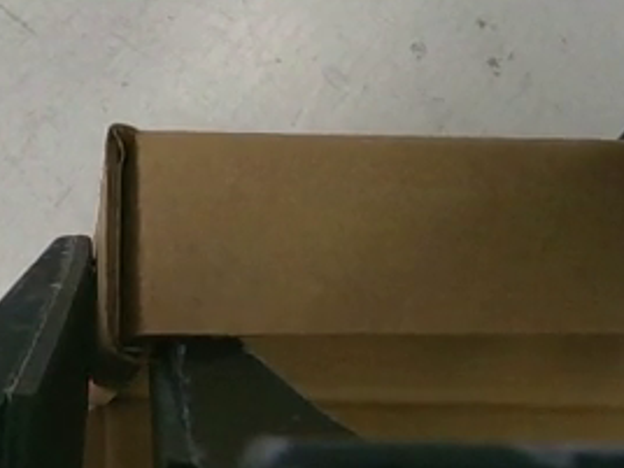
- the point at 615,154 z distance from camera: 120 millimeters
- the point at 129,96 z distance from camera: 190 millimeters
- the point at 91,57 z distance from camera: 190 millimeters
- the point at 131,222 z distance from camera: 103 millimeters
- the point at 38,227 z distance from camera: 177 millimeters
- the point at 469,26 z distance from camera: 217 millimeters
